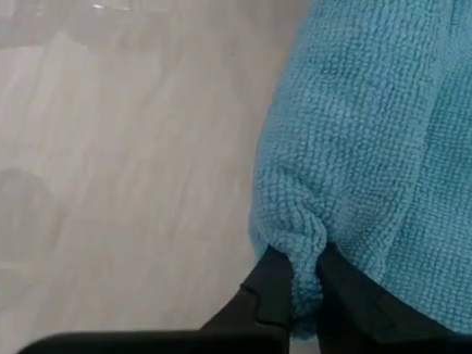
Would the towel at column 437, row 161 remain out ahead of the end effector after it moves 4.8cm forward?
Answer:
no
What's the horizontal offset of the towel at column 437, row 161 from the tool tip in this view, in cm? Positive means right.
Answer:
4.9
